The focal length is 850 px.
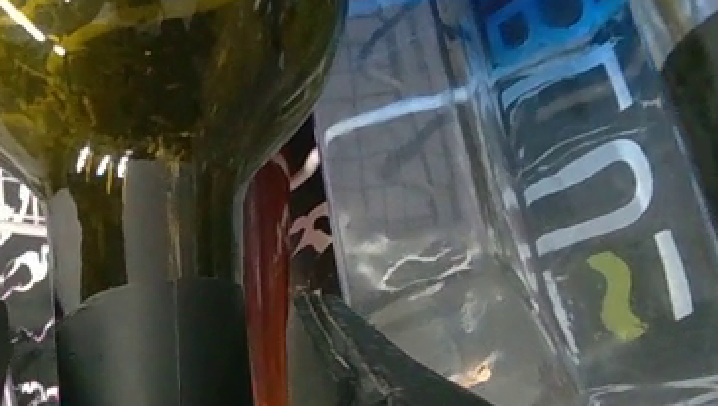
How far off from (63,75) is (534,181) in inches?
6.37

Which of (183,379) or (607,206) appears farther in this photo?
(607,206)

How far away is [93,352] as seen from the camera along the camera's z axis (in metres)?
0.109

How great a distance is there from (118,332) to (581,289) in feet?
0.512

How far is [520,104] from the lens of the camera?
248 millimetres

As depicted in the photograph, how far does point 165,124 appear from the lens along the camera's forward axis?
11.5cm

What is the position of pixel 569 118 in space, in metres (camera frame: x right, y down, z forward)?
(0.053, -0.022, 0.237)

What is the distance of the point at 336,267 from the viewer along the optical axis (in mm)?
289

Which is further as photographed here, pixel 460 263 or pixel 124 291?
pixel 460 263

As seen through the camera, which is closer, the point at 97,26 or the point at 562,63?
the point at 97,26

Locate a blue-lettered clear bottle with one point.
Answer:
(538,124)

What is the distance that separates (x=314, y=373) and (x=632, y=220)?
14.1 centimetres

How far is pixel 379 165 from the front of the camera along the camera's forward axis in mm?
283

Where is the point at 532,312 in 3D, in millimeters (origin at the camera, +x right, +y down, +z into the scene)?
(46, 30, 245)

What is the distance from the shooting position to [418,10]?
0.275m

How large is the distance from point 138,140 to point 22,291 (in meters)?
0.333

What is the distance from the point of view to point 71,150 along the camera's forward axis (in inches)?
4.47

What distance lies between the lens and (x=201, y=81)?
0.116 meters
